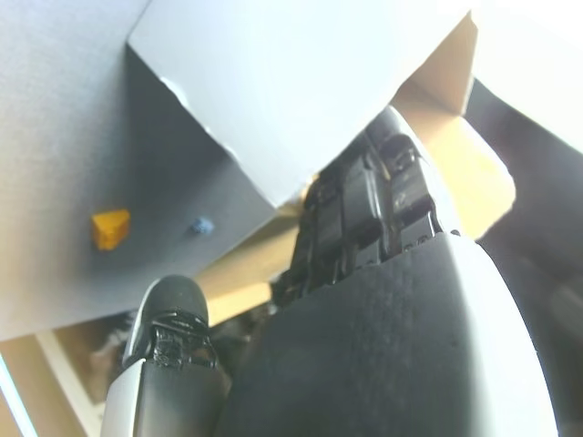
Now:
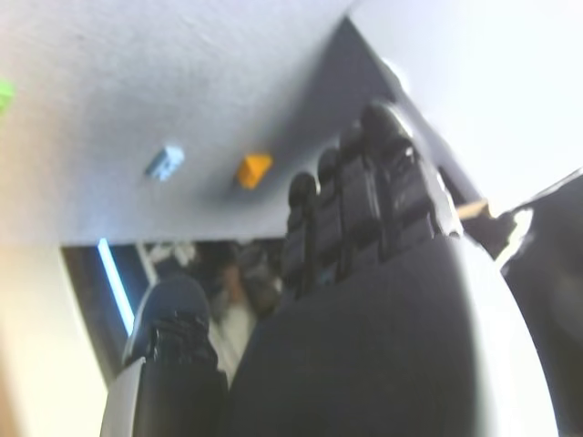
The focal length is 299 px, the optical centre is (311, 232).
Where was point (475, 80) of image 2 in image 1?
[248, 77]
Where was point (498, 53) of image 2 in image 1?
[263, 43]
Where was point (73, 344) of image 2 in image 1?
out of view
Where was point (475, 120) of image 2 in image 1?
[257, 119]
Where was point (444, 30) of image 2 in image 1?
[211, 34]
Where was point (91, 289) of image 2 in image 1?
out of view
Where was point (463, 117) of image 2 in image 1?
[246, 119]
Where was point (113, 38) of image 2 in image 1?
out of view
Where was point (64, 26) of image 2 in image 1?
out of view
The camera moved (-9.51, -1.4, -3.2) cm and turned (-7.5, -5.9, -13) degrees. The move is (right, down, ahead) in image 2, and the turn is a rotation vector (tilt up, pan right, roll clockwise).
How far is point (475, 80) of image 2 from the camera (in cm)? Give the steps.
Match in image 1: (248, 77)
Lens distortion: small
Without the rotation = (248, 77) rotated by (7.5, 5.9, 13) degrees = (319, 18)
Shift in x = 319 - 475 = -156 px
Pixels from centre = 319 - 311 = 8 px
Depth = (focal length * move right - pixels from centre * move ahead) / shift = (299 * (-9.51) - 8 * (-3.2)) / (-156) = (-2843.49 - (-25.6)) / (-156) = -2817.89 / (-156) = 18.1 cm
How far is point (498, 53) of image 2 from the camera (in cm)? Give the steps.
Match in image 1: (263, 43)
Lens distortion: small
Without the rotation = (263, 43) rotated by (7.5, 5.9, 13) degrees = (343, -19)
Shift in x = 343 - 498 = -155 px
Pixels from centre = 343 - 311 = 32 px
Depth = (focal length * move right - pixels from centre * move ahead) / shift = (299 * (-9.51) - 32 * (-3.2)) / (-155) = (-2843.49 - (-102.4)) / (-155) = -2741.09 / (-155) = 17.7 cm
